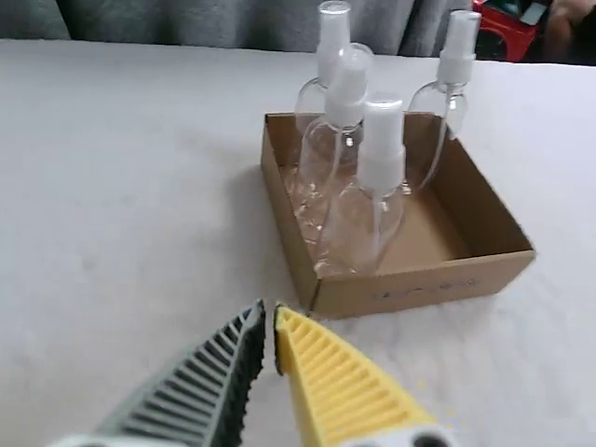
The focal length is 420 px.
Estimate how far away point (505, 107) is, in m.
0.465
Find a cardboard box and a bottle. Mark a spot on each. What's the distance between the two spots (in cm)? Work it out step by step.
Cardboard box: pixel (460, 247), depth ≈ 33.3 cm
Bottle: pixel (440, 100), depth ≈ 30.5 cm
Gap across the image ≈ 11.1 cm
Depth gap = 33.3 - 30.5 = 2.8 cm
Straight-line distance = √(gap across the image² + depth gap²) = √(11.1² + 2.8²) = 11.4 cm
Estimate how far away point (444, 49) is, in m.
0.285
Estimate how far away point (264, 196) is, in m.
0.332
